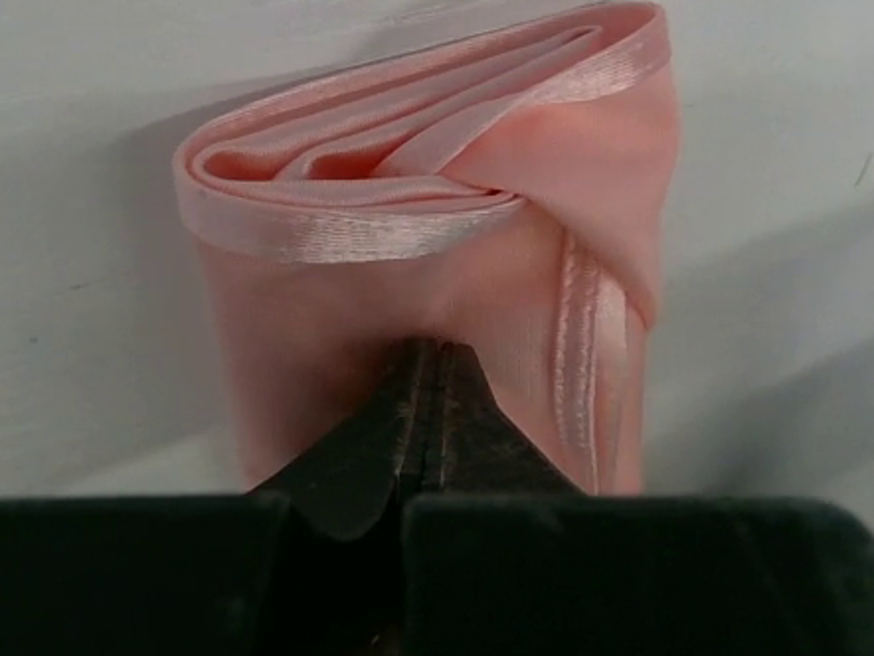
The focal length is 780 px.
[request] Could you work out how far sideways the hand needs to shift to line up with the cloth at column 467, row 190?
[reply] Right 0.5 cm
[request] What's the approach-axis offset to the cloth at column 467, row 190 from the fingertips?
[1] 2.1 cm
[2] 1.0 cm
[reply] 2
